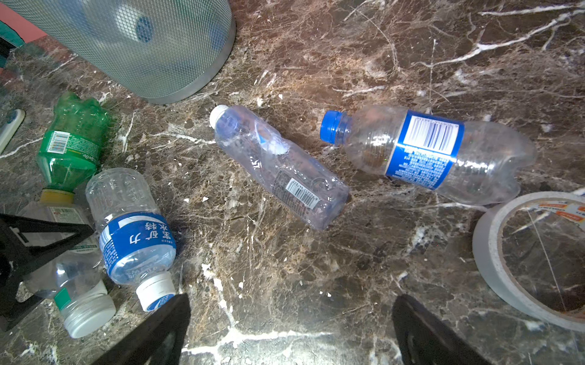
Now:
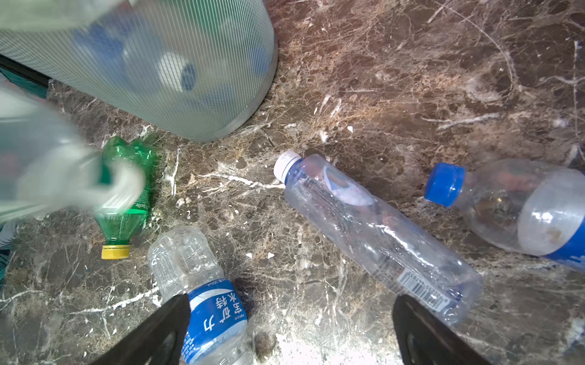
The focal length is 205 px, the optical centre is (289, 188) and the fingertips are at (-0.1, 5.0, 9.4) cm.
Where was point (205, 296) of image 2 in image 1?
[135, 218]
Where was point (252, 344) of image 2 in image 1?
[179, 275]
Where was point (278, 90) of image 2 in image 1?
[227, 65]
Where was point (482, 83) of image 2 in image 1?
[375, 65]
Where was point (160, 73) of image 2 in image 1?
[116, 17]
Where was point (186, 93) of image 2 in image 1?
[143, 46]
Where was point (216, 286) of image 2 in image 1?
[149, 214]
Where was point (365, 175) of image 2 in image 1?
[288, 131]
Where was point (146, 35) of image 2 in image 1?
out of view
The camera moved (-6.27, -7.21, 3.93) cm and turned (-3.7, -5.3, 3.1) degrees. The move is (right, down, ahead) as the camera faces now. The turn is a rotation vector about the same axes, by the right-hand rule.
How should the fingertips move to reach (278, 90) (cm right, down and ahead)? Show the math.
In image 1: (227, 65)
Lens distortion: small
Without the rotation = (227, 65) rotated by (3.7, 5.3, -3.1) degrees = (238, 53)
Disparity in x = 238 - 278 = -40 px
Pixels from centre = 238 - 289 = -51 px
Depth = (focal length · move right - pixels from centre · move ahead) / disparity = (205 · (-6.27) - (-51) · 3.93) / (-40) = (-1285.35 - (-200.43)) / (-40) = -1084.92 / (-40) = 27.1 cm
Right of the camera ≈ -1.5 cm
Down from the camera ≈ -12.2 cm
From the fingertips = (right, down, depth) - fingertips = (-1.5, -12.2, 27.1) - (-0.1, 5.0, 9.4) = (-1.4, -17.2, 17.7) cm
Between the fingers? no
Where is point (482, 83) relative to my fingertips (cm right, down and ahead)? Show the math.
In image 1: (375, 65)
Lens distortion: small
Without the rotation = (375, 65) rotated by (3.7, 5.3, -3.1) degrees = (395, 35)
Disparity in x = 395 - 482 = -87 px
Pixels from centre = 395 - 289 = 106 px
Depth = (focal length · move right - pixels from centre · move ahead) / disparity = (205 · (-6.27) - 106 · 3.93) / (-87) = (-1285.35 - 416.58) / (-87) = -1701.93 / (-87) = 19.6 cm
Right of the camera ≈ 18.4 cm
Down from the camera ≈ -9.5 cm
From the fingertips = (right, down, depth) - fingertips = (18.4, -9.5, 19.6) - (-0.1, 5.0, 9.4) = (18.5, -14.5, 10.2) cm
Between the fingers? no
